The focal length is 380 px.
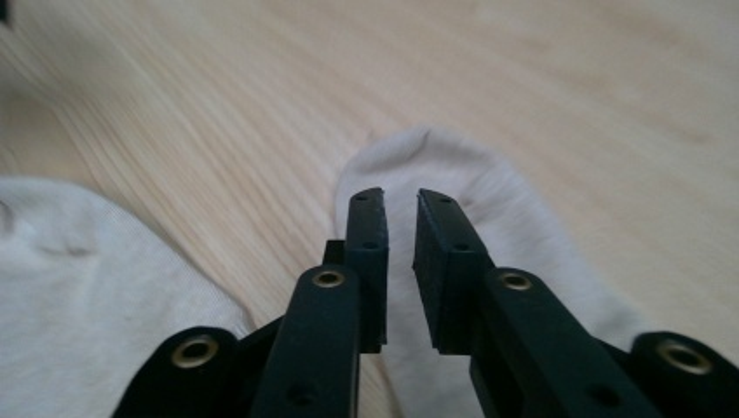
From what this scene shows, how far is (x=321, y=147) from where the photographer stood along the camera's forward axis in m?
0.165

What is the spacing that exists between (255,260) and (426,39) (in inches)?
5.88

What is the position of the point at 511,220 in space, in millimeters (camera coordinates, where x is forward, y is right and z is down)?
(148, 56, 5)

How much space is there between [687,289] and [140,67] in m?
0.258

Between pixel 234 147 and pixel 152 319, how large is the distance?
0.250 ft

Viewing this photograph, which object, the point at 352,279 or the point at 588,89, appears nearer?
the point at 352,279

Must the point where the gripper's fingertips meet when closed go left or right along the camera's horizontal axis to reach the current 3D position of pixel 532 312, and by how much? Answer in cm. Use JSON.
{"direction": "right", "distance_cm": 1.7}

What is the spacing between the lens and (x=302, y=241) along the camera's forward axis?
5.59 inches

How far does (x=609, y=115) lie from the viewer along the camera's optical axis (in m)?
0.179

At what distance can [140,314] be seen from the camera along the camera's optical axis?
4.98 inches

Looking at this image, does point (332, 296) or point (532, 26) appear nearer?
point (332, 296)

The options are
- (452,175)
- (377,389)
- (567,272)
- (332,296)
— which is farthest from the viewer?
(452,175)

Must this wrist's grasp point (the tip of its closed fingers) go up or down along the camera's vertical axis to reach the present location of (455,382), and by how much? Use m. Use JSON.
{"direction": "down", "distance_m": 0.047}

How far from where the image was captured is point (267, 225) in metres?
0.145

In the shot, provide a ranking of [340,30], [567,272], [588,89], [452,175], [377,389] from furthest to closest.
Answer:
1. [340,30]
2. [588,89]
3. [452,175]
4. [567,272]
5. [377,389]

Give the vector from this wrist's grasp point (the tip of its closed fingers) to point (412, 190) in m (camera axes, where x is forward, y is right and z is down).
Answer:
(0.041, 0.009, -0.014)

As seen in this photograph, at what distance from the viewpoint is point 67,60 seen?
0.193m

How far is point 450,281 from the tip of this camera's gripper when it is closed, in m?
0.041

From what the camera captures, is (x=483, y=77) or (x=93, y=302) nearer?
(x=93, y=302)

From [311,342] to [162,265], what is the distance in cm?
9.8

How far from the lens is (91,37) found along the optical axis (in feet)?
0.664

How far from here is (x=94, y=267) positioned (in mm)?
130

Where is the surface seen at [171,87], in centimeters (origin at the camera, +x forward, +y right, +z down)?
(18.3, -9.6, -5.9)

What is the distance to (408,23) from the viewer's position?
8.38 inches

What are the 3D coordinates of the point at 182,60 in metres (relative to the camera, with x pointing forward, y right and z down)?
(0.194, -0.096, -0.076)

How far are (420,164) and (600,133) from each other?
0.087 m
